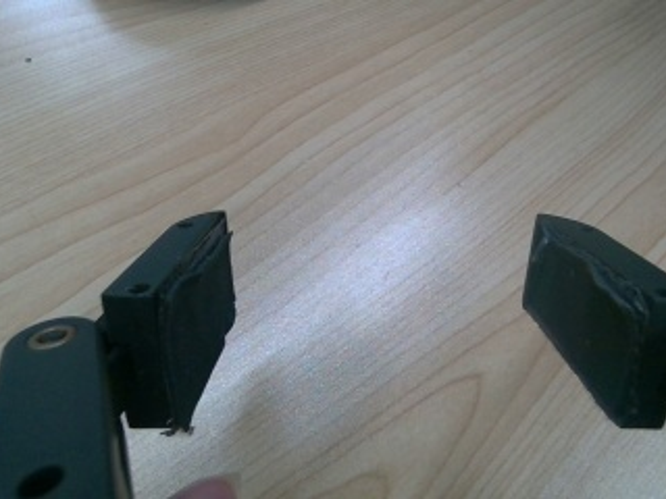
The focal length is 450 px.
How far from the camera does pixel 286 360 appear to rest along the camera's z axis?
13.3cm

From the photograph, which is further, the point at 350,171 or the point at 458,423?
the point at 350,171

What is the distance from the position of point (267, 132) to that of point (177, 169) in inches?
1.47

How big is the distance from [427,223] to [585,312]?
0.081 meters

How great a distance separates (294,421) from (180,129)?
0.120 m

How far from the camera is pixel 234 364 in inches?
5.21

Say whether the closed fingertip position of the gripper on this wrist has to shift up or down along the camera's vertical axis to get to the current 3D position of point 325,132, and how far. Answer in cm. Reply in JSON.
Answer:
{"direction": "up", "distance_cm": 4.3}

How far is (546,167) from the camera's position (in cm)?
17.7

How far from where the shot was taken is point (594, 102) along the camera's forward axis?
0.652 feet

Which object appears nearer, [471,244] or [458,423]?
[458,423]

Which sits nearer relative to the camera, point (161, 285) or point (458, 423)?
point (161, 285)

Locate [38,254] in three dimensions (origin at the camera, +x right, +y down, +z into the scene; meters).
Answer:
(-0.094, 0.002, 0.148)

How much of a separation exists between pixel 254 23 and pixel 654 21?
0.213 m

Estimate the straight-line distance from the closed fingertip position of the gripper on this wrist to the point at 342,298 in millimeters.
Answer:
42

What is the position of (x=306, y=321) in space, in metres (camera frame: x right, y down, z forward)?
(-0.008, 0.022, 0.140)

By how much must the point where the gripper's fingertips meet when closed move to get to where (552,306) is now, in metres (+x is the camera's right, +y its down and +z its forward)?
(0.038, 0.017, -0.012)

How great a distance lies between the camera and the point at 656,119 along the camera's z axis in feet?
0.640

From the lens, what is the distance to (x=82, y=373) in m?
0.064

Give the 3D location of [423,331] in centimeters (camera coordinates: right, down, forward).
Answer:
(2.8, 2.6, 13.9)

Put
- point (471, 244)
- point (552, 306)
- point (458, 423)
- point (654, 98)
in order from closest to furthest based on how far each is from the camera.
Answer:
point (552, 306) → point (458, 423) → point (471, 244) → point (654, 98)

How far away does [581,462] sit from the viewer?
0.396ft

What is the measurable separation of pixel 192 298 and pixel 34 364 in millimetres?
26

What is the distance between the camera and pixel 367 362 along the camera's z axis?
13.4cm

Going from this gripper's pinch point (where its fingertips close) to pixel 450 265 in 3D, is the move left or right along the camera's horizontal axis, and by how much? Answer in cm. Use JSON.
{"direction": "right", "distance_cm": 3.1}

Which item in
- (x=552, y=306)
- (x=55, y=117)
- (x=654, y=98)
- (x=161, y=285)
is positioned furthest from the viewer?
(x=654, y=98)

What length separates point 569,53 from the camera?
218 millimetres

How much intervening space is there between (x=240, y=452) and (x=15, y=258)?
96mm
